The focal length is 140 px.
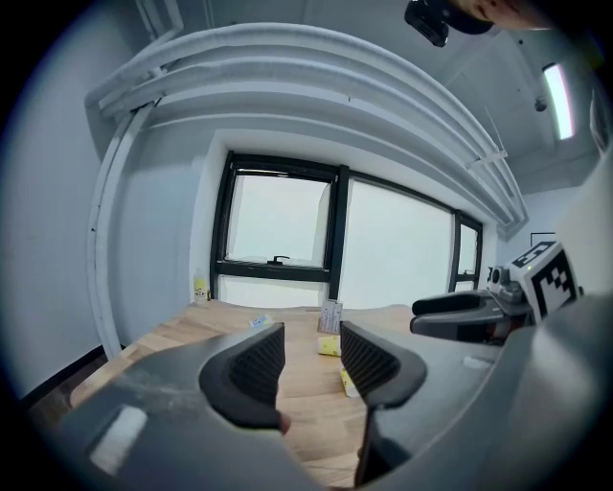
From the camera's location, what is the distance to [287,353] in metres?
0.418

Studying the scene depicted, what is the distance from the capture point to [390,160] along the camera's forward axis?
0.865m

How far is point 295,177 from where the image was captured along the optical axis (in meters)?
1.056

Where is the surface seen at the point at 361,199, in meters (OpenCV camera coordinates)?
(0.442, -0.428, 1.178)

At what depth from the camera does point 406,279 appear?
126.9 centimetres

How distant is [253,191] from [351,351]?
1217mm

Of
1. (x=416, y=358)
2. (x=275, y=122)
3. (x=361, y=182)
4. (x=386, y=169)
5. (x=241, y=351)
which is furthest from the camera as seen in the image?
(x=361, y=182)

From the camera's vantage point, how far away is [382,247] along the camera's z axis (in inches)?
47.82

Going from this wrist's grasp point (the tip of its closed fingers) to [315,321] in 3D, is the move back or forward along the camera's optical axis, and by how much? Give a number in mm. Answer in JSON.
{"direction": "forward", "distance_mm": 550}

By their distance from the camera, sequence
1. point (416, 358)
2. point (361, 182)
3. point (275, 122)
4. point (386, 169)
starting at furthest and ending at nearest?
point (361, 182) → point (386, 169) → point (275, 122) → point (416, 358)

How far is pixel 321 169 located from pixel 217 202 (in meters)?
0.833

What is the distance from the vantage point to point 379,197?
3.967 feet

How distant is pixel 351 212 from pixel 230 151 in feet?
3.622

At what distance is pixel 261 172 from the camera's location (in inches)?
39.55

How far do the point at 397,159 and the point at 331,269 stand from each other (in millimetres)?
972

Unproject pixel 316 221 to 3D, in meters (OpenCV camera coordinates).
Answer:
(0.049, -0.228, 1.153)

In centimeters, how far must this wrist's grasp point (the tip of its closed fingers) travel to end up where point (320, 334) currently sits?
53.6

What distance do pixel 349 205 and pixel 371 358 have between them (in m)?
1.205

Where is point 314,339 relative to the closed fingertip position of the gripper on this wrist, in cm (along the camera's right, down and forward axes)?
(0.8, 30.0, 40.0)

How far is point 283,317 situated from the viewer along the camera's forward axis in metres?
0.665

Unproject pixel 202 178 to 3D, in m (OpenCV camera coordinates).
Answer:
(-0.643, -0.420, 0.693)

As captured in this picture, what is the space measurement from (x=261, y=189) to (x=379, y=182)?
1016 millimetres

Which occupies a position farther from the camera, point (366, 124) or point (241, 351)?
point (366, 124)

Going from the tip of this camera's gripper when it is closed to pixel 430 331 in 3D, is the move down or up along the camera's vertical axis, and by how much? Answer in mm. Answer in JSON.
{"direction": "down", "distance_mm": 29}

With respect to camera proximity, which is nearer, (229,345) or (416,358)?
(416,358)

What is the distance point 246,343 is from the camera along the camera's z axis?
0.238ft

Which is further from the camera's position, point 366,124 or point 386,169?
point 386,169
